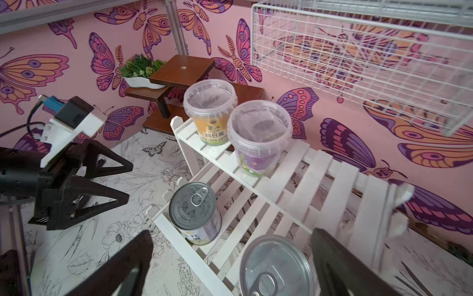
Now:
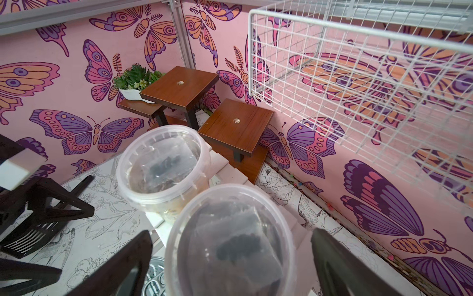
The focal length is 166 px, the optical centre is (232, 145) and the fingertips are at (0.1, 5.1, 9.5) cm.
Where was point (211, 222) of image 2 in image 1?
[248, 116]
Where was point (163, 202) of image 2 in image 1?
[216, 114]
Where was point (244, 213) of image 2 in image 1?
[264, 112]
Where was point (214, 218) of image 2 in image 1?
[249, 115]
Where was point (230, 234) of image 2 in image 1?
[258, 120]
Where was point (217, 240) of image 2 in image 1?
[252, 123]
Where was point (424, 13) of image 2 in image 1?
[357, 5]
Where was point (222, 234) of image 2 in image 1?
[254, 120]
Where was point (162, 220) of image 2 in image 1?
[204, 144]
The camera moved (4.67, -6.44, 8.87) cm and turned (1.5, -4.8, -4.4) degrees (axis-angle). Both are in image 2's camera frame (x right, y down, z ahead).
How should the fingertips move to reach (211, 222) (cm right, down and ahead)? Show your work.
Same point in image 1: (248, 116)
Lens distortion: small, but non-square pixels can throw off triangulation
Depth ≈ 9.7 cm
Right of the camera ≈ -1.3 cm
Down from the camera ≈ 4.2 cm
Offset = (right, down, depth) - fingertips = (-1.3, 4.2, 9.7) - (0.1, 5.1, 9.5) = (-1.4, -0.9, 0.2) cm
Would closing now pinch that exact spot? maybe
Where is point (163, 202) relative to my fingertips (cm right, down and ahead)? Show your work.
Same point in image 1: (216, 114)
Lens distortion: small, but non-square pixels can throw off triangulation
Depth ≈ 10.8 cm
Right of the camera ≈ -4.5 cm
Down from the camera ≈ 3.5 cm
Offset = (right, down, depth) - fingertips = (-4.5, 3.5, 10.8) - (0.1, 5.1, 9.5) = (-4.6, -1.6, 1.3) cm
Would closing now pinch that exact spot? no
